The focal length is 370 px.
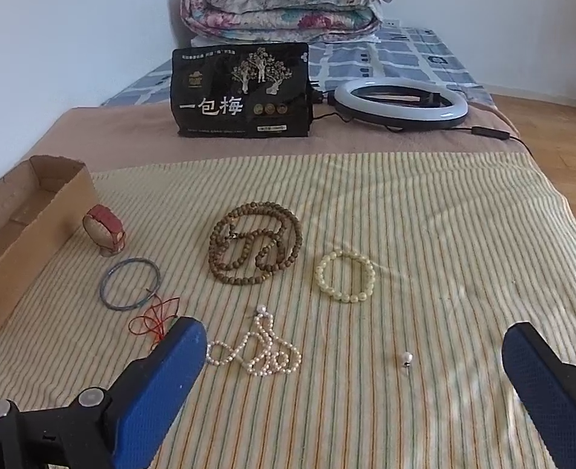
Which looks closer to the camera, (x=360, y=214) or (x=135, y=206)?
(x=360, y=214)

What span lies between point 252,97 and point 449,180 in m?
0.33

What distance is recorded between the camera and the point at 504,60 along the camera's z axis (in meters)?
1.46

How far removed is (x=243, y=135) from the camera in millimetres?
596

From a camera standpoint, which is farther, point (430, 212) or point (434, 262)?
point (430, 212)

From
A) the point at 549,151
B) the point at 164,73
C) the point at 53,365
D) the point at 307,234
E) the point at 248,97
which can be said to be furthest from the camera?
the point at 549,151

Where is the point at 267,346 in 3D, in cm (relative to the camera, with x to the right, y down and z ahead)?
(-1.9, 9.1, 29.5)

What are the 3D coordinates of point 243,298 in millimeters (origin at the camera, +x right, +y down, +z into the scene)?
(-42, 59, 340)

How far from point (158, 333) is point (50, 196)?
0.34 metres

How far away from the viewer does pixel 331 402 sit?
0.837 ft

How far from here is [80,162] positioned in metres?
0.45

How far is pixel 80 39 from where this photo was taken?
76.6 cm

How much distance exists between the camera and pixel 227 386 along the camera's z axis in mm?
273

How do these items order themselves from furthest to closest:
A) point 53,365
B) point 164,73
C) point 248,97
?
point 164,73
point 248,97
point 53,365

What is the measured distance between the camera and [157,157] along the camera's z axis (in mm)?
571

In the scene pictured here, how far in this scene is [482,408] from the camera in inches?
9.09

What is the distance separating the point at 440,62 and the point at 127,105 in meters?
0.89

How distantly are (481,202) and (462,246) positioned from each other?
86 millimetres

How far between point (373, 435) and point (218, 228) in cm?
26.3

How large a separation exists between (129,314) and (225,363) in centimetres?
11.5

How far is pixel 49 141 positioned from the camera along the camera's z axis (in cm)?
68.0

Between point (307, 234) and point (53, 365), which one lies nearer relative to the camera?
point (53, 365)

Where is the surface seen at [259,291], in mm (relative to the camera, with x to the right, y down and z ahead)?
(-27, 53, 346)
